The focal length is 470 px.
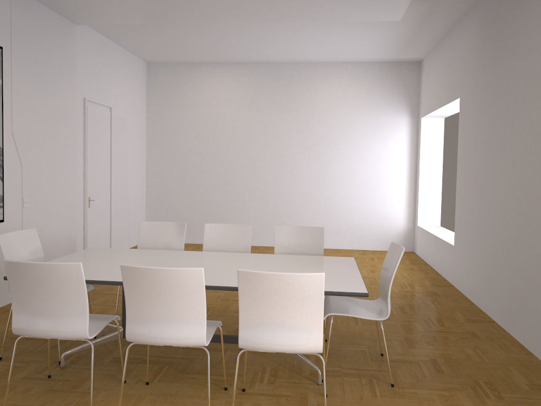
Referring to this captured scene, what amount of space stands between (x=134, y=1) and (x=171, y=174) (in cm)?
432

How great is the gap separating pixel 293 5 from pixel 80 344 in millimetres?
4079

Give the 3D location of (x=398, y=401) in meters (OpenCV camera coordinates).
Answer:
(0.82, 1.34, 3.01)

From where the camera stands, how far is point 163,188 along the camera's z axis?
30.1ft

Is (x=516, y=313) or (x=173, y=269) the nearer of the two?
(x=173, y=269)

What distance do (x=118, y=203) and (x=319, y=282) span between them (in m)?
6.18

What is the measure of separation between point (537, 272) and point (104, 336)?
11.4 feet

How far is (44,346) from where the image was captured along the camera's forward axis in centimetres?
380

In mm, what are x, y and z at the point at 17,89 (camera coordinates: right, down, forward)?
(-2704, -1107, 5011)

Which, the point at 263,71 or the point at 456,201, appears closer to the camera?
the point at 456,201

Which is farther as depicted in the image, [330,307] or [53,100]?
[53,100]

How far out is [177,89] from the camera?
9.07 m

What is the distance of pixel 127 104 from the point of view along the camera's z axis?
8233 mm

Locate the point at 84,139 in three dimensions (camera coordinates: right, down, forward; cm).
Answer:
(-268, -77, 676)

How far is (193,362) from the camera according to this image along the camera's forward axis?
11.6 ft

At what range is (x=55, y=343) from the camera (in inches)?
152

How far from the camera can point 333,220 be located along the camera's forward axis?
887cm

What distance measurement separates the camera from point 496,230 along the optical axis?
470cm

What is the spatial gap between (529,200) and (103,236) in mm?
5960

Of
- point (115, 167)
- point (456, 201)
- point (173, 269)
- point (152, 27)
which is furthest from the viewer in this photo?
point (115, 167)

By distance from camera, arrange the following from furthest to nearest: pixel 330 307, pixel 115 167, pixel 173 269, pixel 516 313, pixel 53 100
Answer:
pixel 115 167, pixel 53 100, pixel 516 313, pixel 330 307, pixel 173 269

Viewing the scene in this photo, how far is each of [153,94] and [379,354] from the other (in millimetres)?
6988

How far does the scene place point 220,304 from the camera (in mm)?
5097
